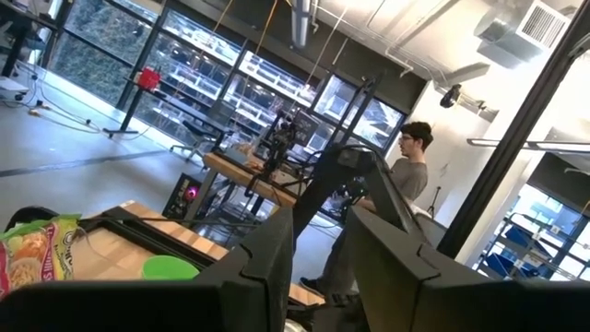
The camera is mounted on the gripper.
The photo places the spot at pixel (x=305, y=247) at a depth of 3.39 m.
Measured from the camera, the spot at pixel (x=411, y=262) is 0.07 m away.
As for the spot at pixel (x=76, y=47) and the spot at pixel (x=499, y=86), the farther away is the spot at pixel (x=76, y=47).
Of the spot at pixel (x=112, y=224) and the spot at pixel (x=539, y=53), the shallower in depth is the spot at pixel (x=112, y=224).
